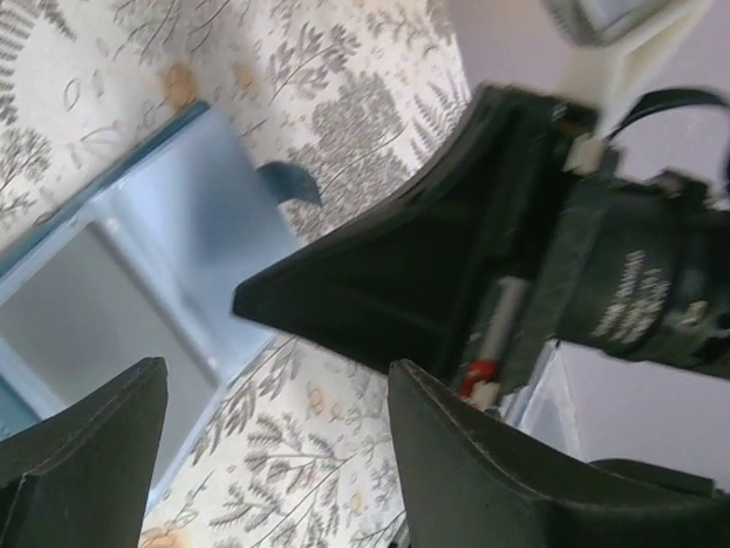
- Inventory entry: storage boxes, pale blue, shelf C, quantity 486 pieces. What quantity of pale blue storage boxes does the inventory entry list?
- The entry lists 486 pieces.
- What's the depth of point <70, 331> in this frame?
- roughly 18.6 centimeters
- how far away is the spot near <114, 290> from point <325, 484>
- roughly 16.3 centimeters
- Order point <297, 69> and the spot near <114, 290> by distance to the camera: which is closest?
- the spot near <114, 290>
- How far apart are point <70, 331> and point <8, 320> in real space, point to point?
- roughly 2.1 centimeters
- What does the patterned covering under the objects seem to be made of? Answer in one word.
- Fabric
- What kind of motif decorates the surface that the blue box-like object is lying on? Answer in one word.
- Botanical
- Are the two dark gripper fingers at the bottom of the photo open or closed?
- Open, with a gap between them
